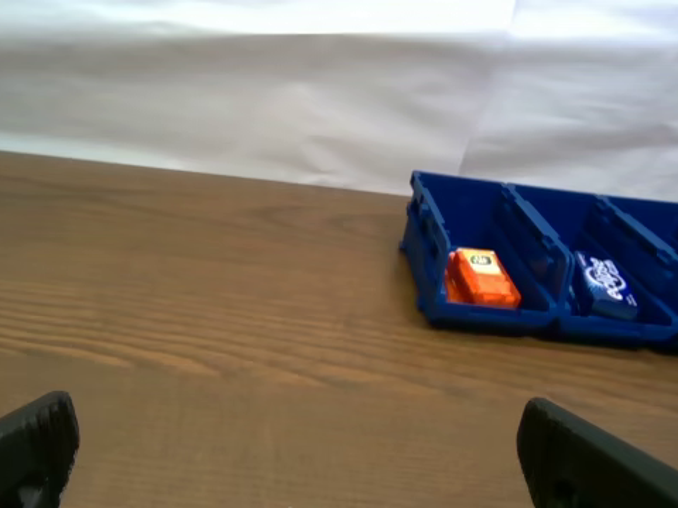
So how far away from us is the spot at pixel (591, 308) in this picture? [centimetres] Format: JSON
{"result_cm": 39.7}
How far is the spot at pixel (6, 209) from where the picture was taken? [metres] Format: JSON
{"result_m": 0.440}
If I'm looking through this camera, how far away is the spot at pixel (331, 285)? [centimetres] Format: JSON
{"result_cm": 42.7}
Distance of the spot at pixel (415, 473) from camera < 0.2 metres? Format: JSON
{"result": false}
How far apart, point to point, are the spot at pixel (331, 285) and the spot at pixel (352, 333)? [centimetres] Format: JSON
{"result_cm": 6.5}
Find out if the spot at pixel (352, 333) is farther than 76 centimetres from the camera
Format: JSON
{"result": false}
